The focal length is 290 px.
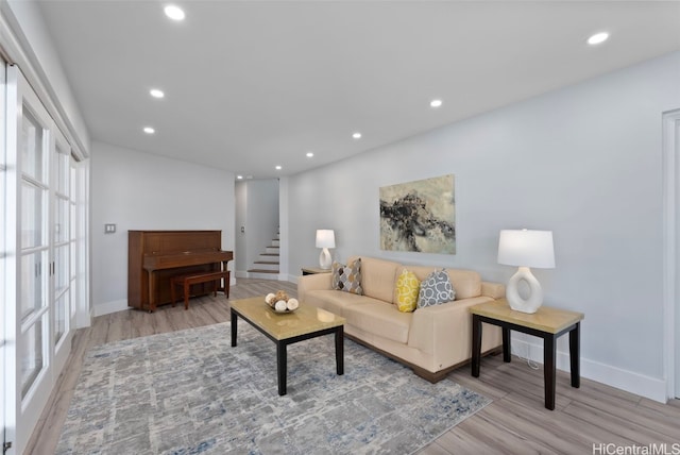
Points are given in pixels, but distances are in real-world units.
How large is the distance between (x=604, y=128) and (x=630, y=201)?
0.62 metres

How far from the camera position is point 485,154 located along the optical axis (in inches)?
123

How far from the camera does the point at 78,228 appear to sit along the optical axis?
3.69m

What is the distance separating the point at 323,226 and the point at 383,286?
2.41m

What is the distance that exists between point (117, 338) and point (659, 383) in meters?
5.01

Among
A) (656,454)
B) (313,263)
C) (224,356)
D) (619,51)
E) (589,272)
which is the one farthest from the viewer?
(313,263)

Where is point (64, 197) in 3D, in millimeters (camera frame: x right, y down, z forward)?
(-2816, -309, 3006)

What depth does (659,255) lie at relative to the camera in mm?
2111

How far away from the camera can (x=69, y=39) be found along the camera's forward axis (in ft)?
6.68

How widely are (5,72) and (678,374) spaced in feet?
15.3

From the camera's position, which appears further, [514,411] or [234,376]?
[234,376]

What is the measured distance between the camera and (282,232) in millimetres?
6867

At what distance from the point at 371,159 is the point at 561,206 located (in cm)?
261

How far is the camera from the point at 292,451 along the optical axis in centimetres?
166

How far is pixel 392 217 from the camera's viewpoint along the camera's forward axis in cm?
416

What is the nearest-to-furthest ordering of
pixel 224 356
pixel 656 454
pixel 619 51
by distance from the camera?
pixel 656 454 → pixel 619 51 → pixel 224 356

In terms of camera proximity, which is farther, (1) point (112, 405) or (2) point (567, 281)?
(2) point (567, 281)

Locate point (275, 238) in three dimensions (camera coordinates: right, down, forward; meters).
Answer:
(-1.79, 0.31, 8.20)

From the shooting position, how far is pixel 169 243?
484cm

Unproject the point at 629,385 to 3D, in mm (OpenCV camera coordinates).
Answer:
(2198, 1198, 2234)

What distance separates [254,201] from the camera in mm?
7609

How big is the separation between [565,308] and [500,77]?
2035 millimetres

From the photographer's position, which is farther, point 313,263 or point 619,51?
point 313,263
